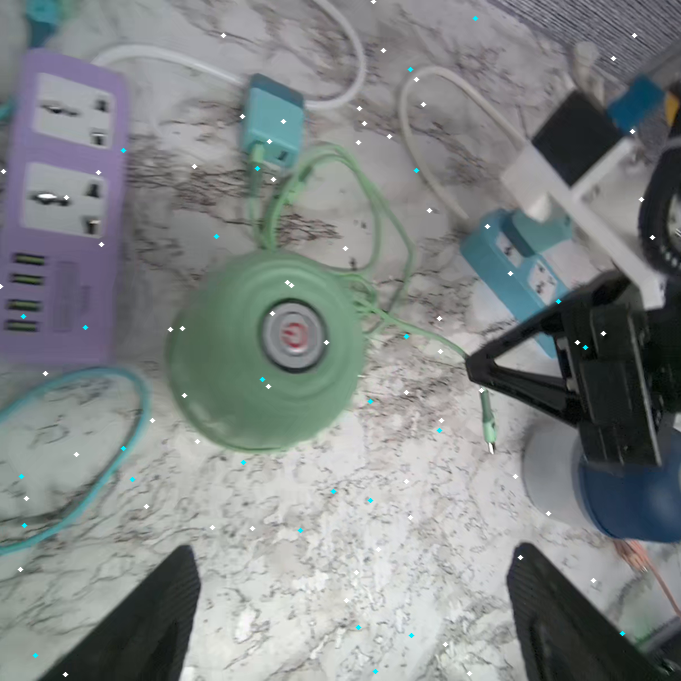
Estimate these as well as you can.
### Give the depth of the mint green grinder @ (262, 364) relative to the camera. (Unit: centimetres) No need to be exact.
14

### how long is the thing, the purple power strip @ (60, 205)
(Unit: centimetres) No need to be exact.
15

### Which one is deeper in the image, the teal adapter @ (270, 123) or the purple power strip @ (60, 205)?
teal adapter

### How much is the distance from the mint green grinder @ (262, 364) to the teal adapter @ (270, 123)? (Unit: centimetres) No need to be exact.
19

